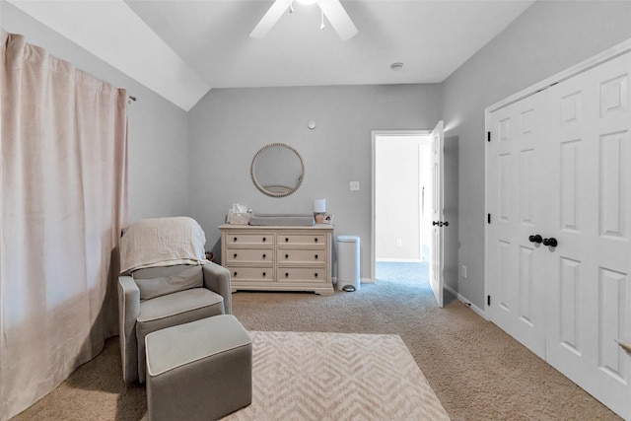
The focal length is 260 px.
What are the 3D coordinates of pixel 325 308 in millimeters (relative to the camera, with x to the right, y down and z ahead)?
(110, 1037, 2816)

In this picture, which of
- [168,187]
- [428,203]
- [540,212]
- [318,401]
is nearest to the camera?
[318,401]

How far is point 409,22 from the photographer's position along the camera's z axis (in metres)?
2.21

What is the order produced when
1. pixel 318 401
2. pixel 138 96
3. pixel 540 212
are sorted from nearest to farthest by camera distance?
pixel 318 401 → pixel 540 212 → pixel 138 96

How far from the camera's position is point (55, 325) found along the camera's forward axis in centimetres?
168

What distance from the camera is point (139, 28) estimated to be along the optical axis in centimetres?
222

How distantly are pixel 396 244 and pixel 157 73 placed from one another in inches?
170

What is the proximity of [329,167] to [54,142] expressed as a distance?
2.68m

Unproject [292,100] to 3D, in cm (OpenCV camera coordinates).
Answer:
(-32, -150, 361)

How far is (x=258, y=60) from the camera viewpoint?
2.88 m

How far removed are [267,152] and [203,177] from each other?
3.20ft

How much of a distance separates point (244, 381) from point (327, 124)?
3057 millimetres

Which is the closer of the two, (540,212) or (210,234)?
(540,212)

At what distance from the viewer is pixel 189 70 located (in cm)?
306

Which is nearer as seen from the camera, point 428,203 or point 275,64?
point 275,64

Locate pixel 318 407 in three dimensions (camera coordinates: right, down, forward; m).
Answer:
(0.02, 1.10, 1.48)

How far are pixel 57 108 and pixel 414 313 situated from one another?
3.32 m

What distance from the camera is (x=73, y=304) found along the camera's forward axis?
70.9 inches

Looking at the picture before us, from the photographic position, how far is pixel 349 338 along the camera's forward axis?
220 cm

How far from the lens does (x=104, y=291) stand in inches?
81.0

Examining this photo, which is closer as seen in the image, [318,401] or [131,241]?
[318,401]

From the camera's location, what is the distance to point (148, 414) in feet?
4.35

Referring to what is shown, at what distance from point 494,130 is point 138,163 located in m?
3.44
